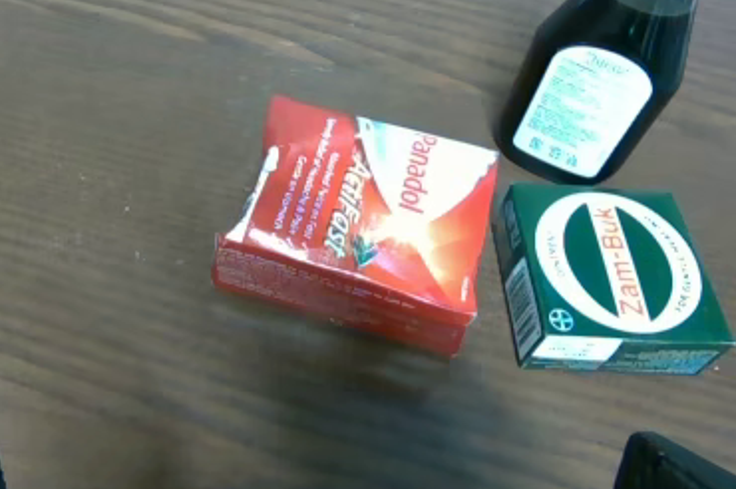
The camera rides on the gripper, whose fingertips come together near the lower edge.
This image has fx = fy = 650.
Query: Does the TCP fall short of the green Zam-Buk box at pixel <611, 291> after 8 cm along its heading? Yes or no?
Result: yes
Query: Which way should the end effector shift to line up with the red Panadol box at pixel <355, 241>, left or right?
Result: right
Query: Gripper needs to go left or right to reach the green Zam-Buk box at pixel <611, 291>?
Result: right
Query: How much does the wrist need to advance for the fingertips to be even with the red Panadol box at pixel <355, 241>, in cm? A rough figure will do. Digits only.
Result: 11
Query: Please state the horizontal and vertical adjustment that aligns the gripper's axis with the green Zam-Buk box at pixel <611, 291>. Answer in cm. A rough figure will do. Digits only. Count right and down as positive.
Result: (10, 4)
